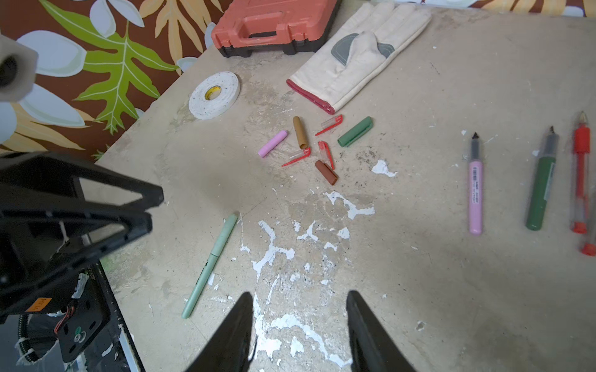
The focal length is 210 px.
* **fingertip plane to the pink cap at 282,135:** 11 inches
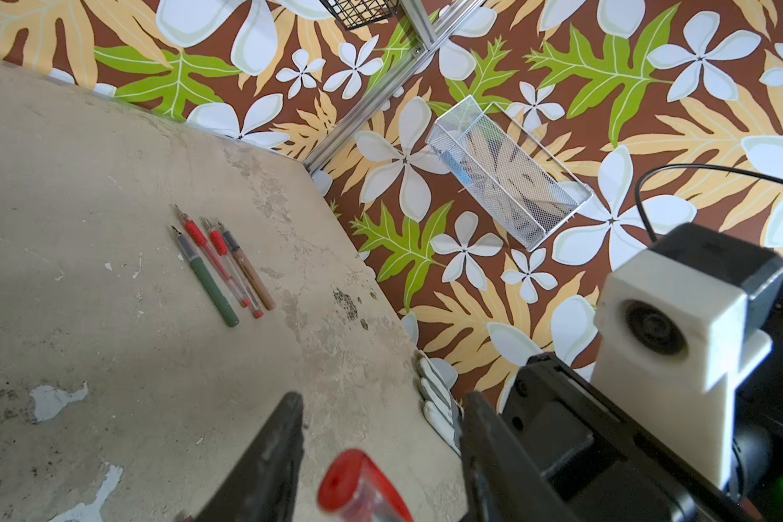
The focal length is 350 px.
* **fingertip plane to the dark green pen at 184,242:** 10 inches
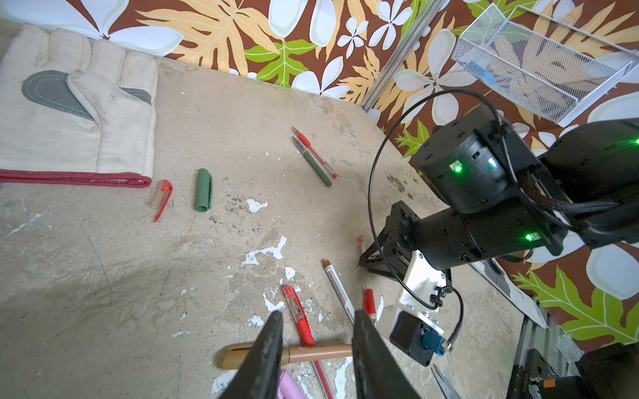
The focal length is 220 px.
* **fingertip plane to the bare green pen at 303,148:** 14 inches
